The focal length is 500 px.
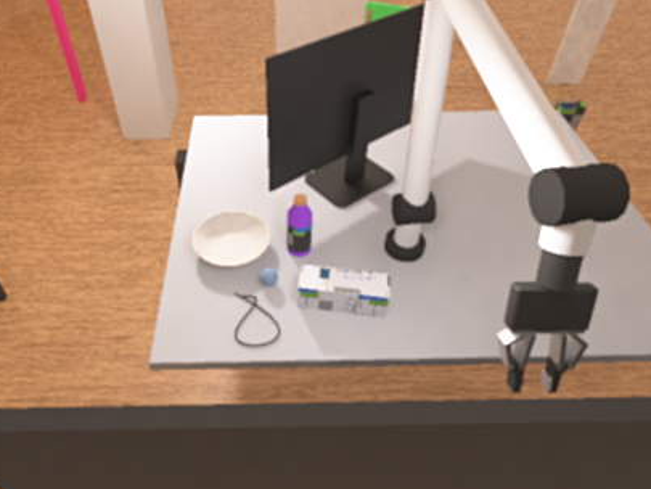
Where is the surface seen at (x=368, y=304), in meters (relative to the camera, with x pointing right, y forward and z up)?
(0.089, 1.096, -0.128)

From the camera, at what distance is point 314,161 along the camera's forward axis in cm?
128.9

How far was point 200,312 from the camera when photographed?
109.6 cm

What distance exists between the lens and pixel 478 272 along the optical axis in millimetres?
1235

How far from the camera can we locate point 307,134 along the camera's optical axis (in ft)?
3.970

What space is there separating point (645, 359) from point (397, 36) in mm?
887

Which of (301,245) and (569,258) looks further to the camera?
(301,245)

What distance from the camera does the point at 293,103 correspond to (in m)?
1.116

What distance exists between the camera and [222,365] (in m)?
1.027

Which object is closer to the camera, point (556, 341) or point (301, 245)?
point (556, 341)

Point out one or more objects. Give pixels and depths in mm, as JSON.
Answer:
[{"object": "bottle", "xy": [299, 227], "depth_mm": 1161}, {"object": "monitor", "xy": [341, 105], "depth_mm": 1233}, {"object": "box", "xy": [343, 290], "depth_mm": 1079}, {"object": "bowl", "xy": [232, 238], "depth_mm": 1256}]

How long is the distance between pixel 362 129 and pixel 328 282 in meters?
0.441

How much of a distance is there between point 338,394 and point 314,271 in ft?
3.124

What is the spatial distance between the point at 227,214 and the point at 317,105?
14.02 inches

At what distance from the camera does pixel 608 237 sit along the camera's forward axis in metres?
1.347

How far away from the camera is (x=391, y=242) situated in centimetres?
123.9

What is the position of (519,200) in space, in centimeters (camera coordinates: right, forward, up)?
(52.2, 143.1, 12.3)
